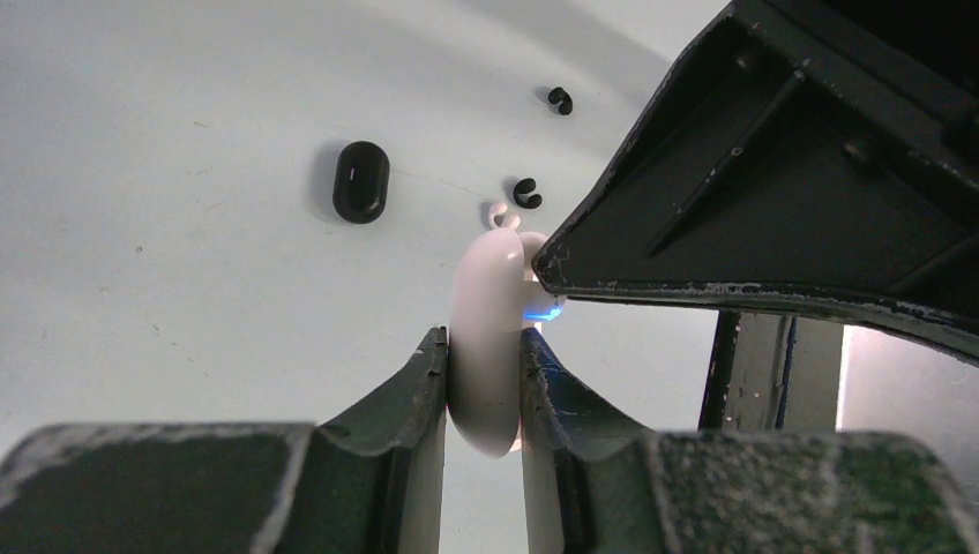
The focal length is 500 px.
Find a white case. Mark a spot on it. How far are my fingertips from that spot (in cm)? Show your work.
Where the fingertips would meet: pixel (487, 341), depth ≈ 14.9 cm
White case: pixel (485, 312), depth ≈ 13.4 cm
Forward = object depth − fingertip depth = 13.4 − 14.9 = -1.5 cm
Right of the fingertips ≈ 0.0 cm
Down from the fingertips ≈ -1.0 cm
Straight-line distance = √(forward² + right² + down²) = √((-1.5)² + 0.0² + (-1.0)²) = 1.8 cm
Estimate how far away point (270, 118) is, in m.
0.390
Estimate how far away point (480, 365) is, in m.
0.132
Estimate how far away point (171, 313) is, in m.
0.337
